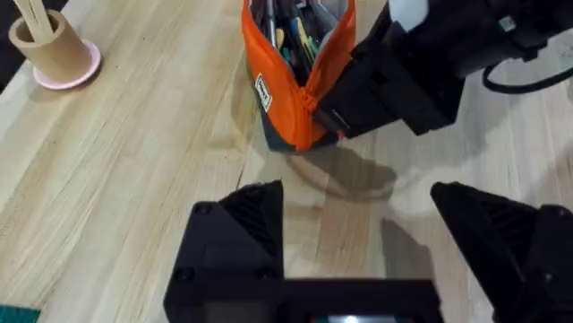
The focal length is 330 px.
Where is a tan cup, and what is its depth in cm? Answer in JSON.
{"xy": [54, 45], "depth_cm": 35.3}
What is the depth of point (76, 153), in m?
0.357
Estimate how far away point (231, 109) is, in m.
0.380
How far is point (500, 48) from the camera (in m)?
0.170
